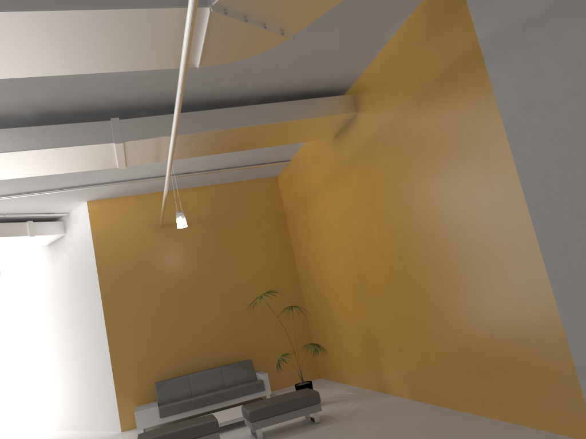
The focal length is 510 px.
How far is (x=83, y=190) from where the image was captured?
9.46m

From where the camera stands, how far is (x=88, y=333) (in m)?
10.3

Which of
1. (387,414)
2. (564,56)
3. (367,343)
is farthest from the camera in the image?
(367,343)

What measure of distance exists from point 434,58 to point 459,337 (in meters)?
3.12

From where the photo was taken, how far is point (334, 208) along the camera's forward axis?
8.63 metres

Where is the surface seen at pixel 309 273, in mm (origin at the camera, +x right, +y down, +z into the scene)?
(334, 1106, 10381)

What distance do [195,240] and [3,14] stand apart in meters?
7.21

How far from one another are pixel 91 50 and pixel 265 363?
765cm

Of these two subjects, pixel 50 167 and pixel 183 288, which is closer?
pixel 50 167

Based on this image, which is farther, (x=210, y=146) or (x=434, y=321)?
(x=210, y=146)

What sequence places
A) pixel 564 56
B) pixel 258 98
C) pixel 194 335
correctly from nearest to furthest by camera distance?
pixel 564 56 → pixel 258 98 → pixel 194 335

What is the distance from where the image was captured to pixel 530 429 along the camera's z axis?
486 centimetres

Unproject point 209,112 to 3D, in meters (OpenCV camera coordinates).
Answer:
(-1.09, -1.41, 6.66)

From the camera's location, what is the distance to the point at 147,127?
6.39 m

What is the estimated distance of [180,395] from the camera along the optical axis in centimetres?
943

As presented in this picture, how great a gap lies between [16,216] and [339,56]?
7.37 meters

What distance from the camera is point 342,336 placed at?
918 centimetres

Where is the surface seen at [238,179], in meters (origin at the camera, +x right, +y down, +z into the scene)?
(-1.17, -0.87, 11.01)

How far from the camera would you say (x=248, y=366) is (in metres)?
9.97

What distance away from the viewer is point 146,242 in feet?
33.9

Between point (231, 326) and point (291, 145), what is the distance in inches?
155

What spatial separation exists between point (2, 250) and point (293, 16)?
451 inches
